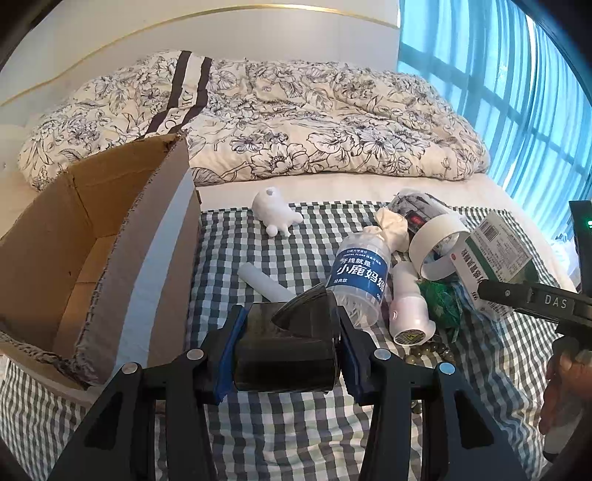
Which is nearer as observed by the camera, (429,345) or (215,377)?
(215,377)

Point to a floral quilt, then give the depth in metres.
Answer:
(296, 122), 0.453 metres

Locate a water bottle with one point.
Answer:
(360, 277)

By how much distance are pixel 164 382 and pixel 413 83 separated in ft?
3.038

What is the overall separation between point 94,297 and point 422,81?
1.025 m

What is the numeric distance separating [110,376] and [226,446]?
0.426 ft

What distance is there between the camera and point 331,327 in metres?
0.098

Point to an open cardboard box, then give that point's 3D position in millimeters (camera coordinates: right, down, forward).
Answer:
(111, 259), at (-87, 3, 88)

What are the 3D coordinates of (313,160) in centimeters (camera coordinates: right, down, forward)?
(5.1, -18.1, 41.6)

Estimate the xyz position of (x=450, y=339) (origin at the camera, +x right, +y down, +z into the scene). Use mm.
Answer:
(190, 99, 201)

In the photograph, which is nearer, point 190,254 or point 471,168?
point 190,254

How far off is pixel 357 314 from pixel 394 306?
0.153 ft

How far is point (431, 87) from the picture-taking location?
57.1 cm

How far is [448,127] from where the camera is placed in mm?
461

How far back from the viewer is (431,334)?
0.183 meters

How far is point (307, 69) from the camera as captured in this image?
0.588m

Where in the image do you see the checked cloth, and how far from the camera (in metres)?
(281, 425), 0.154 metres

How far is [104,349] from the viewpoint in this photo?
68mm

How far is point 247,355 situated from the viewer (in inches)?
3.36

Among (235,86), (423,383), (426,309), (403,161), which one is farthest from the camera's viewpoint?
(235,86)

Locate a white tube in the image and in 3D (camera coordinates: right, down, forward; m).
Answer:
(264, 285), at (-0.025, 0.036, 0.257)

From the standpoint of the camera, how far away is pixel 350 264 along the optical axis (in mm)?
212

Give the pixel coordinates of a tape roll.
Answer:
(436,240)
